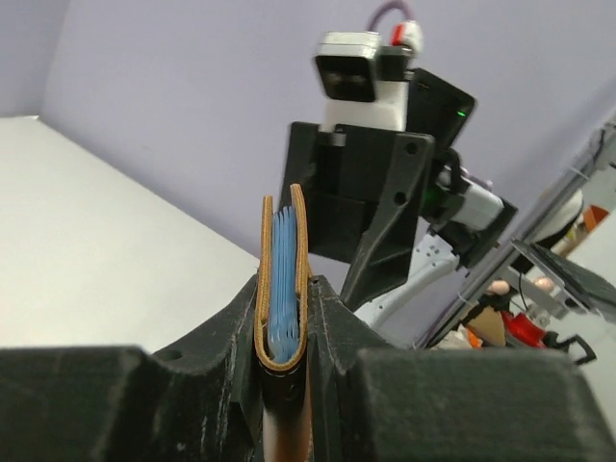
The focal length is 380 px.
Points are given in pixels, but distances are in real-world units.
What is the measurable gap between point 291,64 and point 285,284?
2.373 feet

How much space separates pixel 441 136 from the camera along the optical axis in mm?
312

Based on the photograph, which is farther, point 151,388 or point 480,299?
point 480,299

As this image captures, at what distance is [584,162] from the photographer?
68.5 centimetres

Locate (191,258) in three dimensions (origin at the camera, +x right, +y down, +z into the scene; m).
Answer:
(-0.232, 0.044, 0.730)

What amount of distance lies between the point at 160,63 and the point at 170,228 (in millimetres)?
349

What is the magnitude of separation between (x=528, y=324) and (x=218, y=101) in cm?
130.4

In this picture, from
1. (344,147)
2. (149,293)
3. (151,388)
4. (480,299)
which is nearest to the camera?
(151,388)

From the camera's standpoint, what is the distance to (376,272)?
0.234m

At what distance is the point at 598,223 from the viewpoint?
10.008ft

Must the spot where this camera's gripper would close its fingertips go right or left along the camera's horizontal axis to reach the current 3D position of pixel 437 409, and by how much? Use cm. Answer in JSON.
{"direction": "right", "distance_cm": 1.7}

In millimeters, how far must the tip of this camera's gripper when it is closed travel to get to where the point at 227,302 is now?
562

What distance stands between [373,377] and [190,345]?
0.181 feet

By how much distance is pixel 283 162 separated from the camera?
81.4 cm

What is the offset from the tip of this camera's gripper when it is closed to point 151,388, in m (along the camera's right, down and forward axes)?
(-0.007, -0.006, -0.117)

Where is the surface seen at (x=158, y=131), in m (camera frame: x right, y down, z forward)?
(-0.339, -0.232, 0.835)

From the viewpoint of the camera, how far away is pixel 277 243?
0.121 meters

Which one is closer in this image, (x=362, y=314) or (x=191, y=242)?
(x=362, y=314)

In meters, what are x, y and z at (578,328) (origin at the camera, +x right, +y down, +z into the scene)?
(1.811, 0.627, 2.513)

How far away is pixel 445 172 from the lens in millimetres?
360

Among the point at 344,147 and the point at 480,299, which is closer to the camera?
the point at 344,147

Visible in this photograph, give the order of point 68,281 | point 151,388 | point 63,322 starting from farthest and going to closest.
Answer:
point 68,281 → point 63,322 → point 151,388

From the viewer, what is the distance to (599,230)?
301.0cm

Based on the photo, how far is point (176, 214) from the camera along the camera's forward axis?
0.834m

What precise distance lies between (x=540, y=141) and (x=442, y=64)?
0.237 meters

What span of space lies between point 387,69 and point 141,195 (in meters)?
0.707

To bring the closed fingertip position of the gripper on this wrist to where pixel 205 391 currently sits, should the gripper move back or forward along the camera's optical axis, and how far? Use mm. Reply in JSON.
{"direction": "back", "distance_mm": 109}
